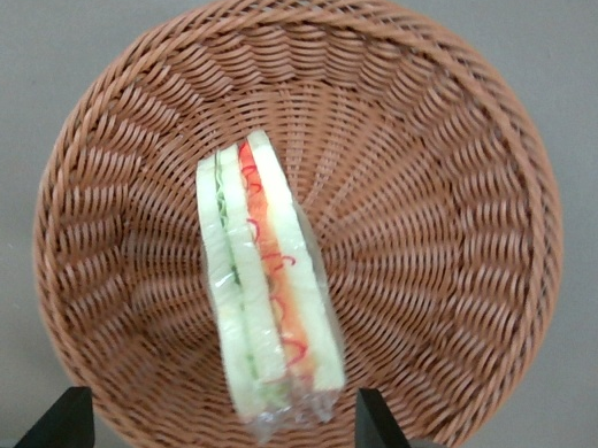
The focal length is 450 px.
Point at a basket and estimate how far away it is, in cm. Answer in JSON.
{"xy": [430, 201], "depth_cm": 27.8}
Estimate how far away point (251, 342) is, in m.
0.19
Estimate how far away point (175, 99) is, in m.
0.26
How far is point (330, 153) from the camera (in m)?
0.27
